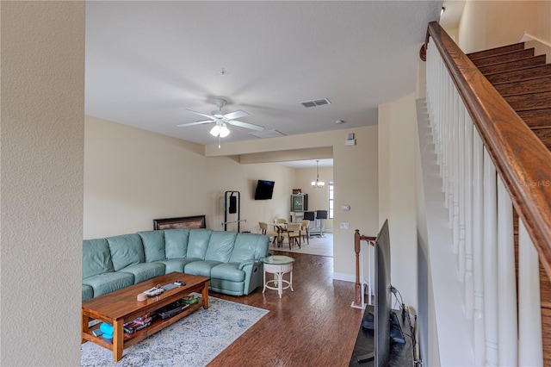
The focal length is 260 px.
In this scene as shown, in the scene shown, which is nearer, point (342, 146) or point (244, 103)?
point (244, 103)

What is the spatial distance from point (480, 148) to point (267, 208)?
8.44m

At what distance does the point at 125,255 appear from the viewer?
13.6 feet

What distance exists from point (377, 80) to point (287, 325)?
3066 mm

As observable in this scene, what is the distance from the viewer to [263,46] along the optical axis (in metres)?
2.21

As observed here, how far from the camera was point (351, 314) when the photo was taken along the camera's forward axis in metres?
3.47

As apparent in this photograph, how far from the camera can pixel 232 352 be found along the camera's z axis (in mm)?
2613

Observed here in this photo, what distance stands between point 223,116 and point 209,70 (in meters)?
0.71

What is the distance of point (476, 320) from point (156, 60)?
2.86 m

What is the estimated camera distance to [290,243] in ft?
25.8

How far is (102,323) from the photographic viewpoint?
9.64ft

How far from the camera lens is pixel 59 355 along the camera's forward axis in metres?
0.85

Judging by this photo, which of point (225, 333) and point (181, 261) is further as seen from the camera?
point (181, 261)

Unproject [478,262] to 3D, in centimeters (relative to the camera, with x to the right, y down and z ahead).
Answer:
(59, 23, 76)

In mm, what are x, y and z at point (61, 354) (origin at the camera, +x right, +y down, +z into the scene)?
(-704, 563, 851)

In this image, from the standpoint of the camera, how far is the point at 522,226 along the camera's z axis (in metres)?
0.53

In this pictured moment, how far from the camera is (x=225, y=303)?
3.80m

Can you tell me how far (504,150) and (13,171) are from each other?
4.17ft

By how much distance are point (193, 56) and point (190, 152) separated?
13.0 feet

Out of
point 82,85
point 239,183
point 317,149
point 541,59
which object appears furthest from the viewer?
point 239,183

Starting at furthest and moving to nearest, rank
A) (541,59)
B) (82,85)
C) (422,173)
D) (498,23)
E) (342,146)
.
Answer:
(342,146)
(498,23)
(541,59)
(422,173)
(82,85)

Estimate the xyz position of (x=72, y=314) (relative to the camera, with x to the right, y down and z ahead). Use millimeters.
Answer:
(-701, 454, 894)

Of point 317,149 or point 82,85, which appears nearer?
point 82,85
